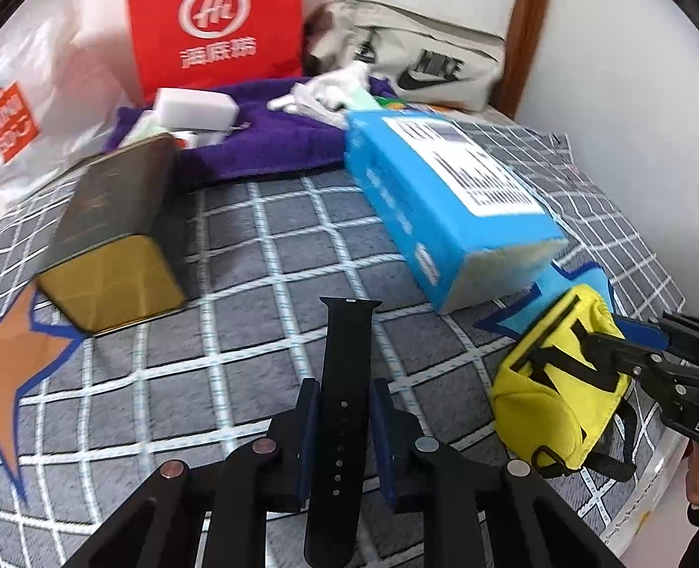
Query: Which lies at a shorter distance from the camera: the spot at <416, 265> or the spot at <315, 156>?
1: the spot at <416, 265>
2: the spot at <315, 156>
Result: 1
Query: What is the true 3D distance from the spot at <484, 426> to the spot at <416, 265>?
1: 9.7 cm
2: 5.7 cm
Result: 1
Query: From this vantage point, how far off is the spot at <252, 490>?
1: 3.1 cm
2: 10.3 cm
3: 5.6 cm
Result: 3
Query: camera to the spot at <596, 308> distance pls
1: 25.8 cm
2: 49.3 cm
3: 7.1 cm
4: 13.5 cm
Result: 4
Query: Give the depth of the spot at <309, 160> relative to the camera.
1: 11.6 cm
2: 22.8 cm
Result: 2
Query: How much distance separates the camera from the spot at <263, 352>?
1: 25.7 cm
2: 14.3 cm
Result: 2
Query: What's the depth to the spot at <484, 426>?
1: 3.2 cm
2: 12.8 cm
3: 1.6 cm
4: 6.4 cm
Result: 2
